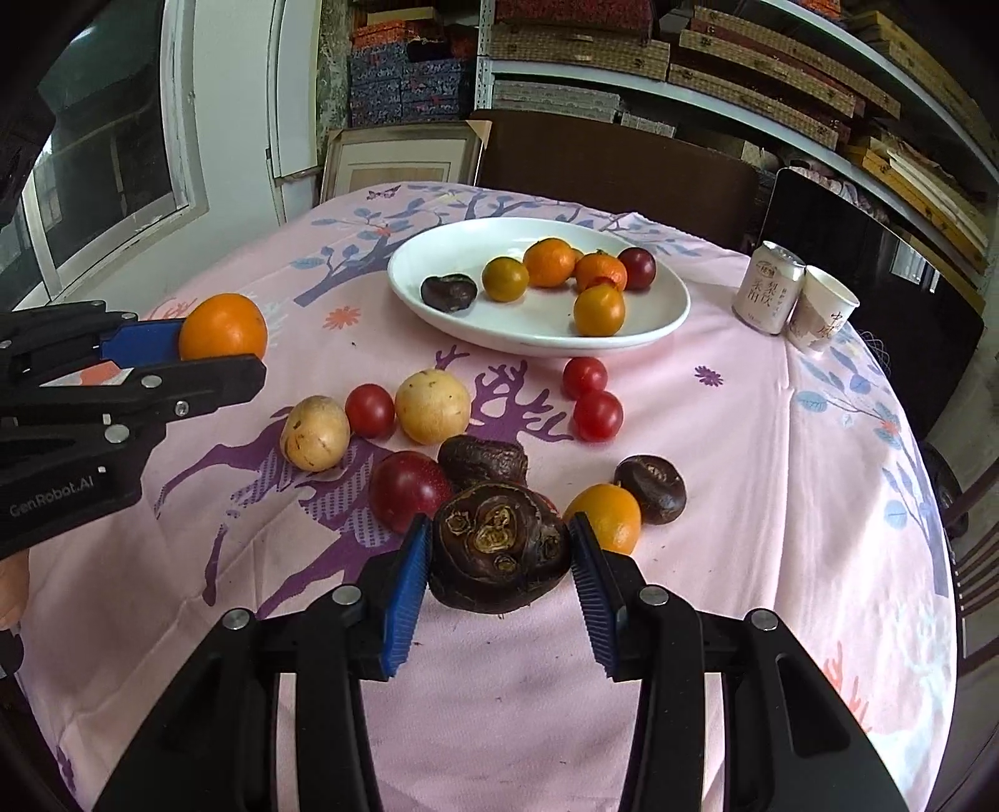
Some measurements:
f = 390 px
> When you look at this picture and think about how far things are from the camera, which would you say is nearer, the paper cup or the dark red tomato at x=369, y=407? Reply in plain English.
Of the paper cup and the dark red tomato at x=369, y=407, the lower depth value goes to the dark red tomato.
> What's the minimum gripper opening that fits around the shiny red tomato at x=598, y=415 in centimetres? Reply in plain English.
The width of the shiny red tomato at x=598, y=415 is 2.8 cm.
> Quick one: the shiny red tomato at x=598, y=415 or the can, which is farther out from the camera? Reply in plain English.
Of the pair the can and the shiny red tomato at x=598, y=415, the one farther out is the can.
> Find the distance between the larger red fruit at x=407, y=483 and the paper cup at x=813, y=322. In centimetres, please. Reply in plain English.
Measured in 3D, the distance from the larger red fruit at x=407, y=483 to the paper cup at x=813, y=322 is 40.9 cm.
